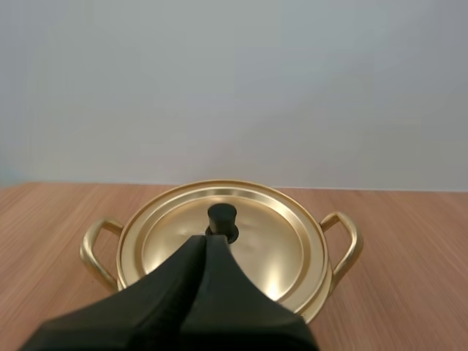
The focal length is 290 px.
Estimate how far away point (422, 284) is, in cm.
28.7
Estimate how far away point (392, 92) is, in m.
0.372
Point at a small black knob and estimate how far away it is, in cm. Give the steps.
Location: (223, 218)
Endpoints: (209, 224), (234, 222)
Apparent size = sqrt((234 - 209)**2 + (224 - 222)**2) = 25 px
Actual size ~ 1.9 cm
Distance = focal length * actual size / apparent size = 290 * 1.9 / 25 = 22.0 cm
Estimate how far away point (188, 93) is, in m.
0.372
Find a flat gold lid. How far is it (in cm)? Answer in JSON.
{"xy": [278, 252], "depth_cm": 21.8}
